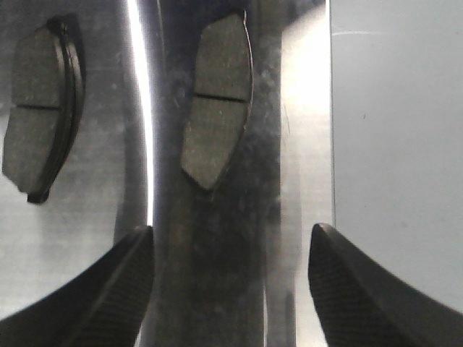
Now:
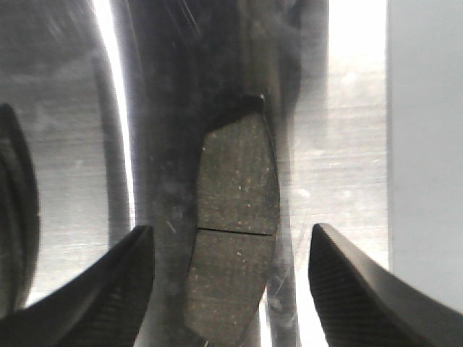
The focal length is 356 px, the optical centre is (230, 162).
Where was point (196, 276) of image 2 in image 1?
[190, 128]
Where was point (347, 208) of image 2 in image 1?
[301, 87]
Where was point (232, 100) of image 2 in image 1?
[224, 11]
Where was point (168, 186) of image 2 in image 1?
[176, 72]
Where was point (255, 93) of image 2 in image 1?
[240, 7]
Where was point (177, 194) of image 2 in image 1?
[182, 77]
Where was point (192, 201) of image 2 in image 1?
[191, 82]
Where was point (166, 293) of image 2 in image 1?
[168, 152]
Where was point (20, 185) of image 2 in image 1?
[78, 64]
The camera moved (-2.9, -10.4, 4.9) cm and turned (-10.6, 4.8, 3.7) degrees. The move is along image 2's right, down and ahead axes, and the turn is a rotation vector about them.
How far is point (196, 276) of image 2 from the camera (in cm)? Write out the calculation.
Same point in image 1: (190, 128)
Lens distortion: small
With the camera's turn undone = (190, 128) rotated by (10.6, -4.8, -3.7) degrees = (153, 62)
Disparity in y = 62 - 276 = -214 px
Pixels from centre = 62 - 162 = -100 px
Depth = (focal length * move down - pixels from centre * move ahead) / disparity = (356 * (-10.4) - (-100) * 4.9) / (-214) = (-3702.4 - (-490)) / (-214) = -3212.4 / (-214) = 15.0 cm
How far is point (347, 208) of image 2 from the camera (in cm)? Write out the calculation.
Same point in image 1: (301, 87)
Lens distortion: small
With the camera's turn undone = (301, 87) rotated by (10.6, -4.8, -3.7) degrees = (266, 12)
Disparity in y = 12 - 208 = -196 px
Pixels from centre = 12 - 162 = -150 px
Depth = (focal length * move down - pixels from centre * move ahead) / disparity = (356 * (-10.4) - (-150) * 4.9) / (-196) = (-3702.4 - (-735)) / (-196) = -2967.4 / (-196) = 15.1 cm
